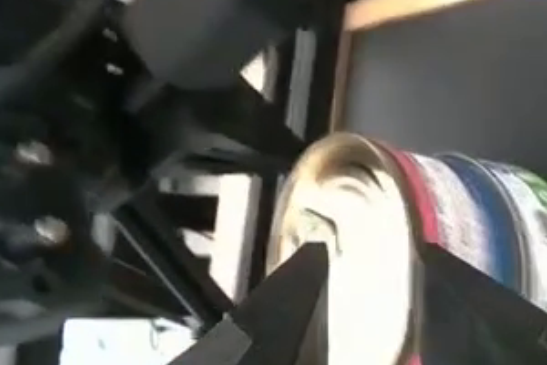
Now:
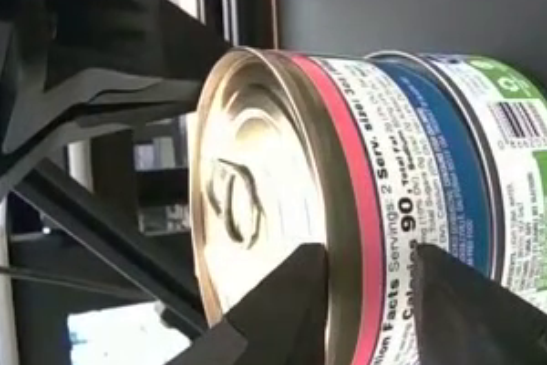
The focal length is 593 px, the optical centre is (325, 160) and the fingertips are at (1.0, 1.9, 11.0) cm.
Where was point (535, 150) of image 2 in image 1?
out of view
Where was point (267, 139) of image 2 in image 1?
[353, 203]
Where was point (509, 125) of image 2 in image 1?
[544, 228]
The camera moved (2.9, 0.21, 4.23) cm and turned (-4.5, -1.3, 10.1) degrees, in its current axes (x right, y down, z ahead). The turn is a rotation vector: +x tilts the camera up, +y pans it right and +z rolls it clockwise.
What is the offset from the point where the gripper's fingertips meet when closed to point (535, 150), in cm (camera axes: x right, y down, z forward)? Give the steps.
Match in image 1: out of view, so can't triangulate
Estimated depth ≈ 12.9 cm
Right of the camera = (x - centre x) · depth / focal length = (535 - 325) · 12.9 / 593 = 4.6 cm
Down from the camera = (y - centre y) · depth / focal length = (150 - 160) · 12.9 / 593 = -0.2 cm
From the fingertips = (right, down, depth) - fingertips = (4.6, -0.2, 12.9) - (1.0, 1.9, 11.0) = (3.6, -2.1, 1.9) cm
Is that point where the fingertips would close? no
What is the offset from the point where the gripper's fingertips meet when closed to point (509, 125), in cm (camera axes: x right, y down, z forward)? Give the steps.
Match in image 1: (544, 228)
Lens distortion: small
Without the rotation = (544, 228) rotated by (4.5, 1.3, -10.1) degrees = (563, 141)
Shift in x = 563 - 509 = 54 px
Pixels from centre = 563 - 325 = 238 px
Depth = (focal length · move right - pixels from centre · move ahead) / shift = (593 · 2.9 - 238 · 4.23) / 54 = (1719.7 - 1006.74) / 54 = 712.96 / 54 = 13.2 cm
Right of the camera = (x - centre x) · depth / focal length = (509 - 325) · 13.2 / 593 = 4.1 cm
Down from the camera = (y - centre y) · depth / focal length = (125 - 160) · 13.2 / 593 = -0.8 cm
From the fingertips = (right, down, depth) - fingertips = (4.1, -0.8, 13.2) - (1.0, 1.9, 11.0) = (3.1, -2.7, 2.2) cm
Is that point where the fingertips would close? no
